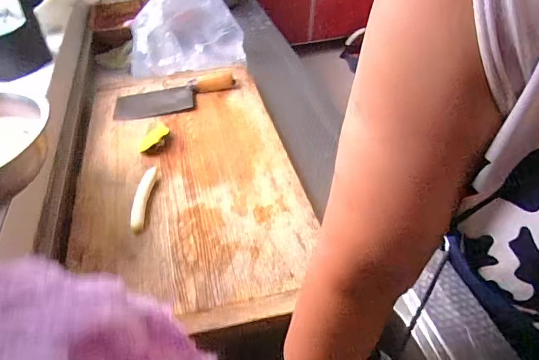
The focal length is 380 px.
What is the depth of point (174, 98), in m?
0.73
